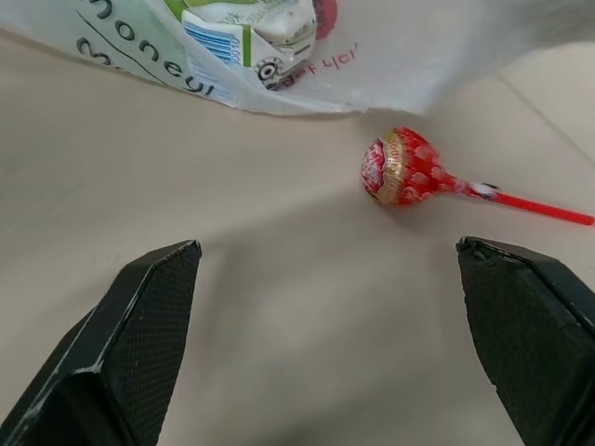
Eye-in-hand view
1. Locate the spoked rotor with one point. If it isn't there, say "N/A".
N/A
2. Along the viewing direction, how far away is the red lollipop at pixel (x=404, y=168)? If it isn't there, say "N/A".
About 11.5 cm
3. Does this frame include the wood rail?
No
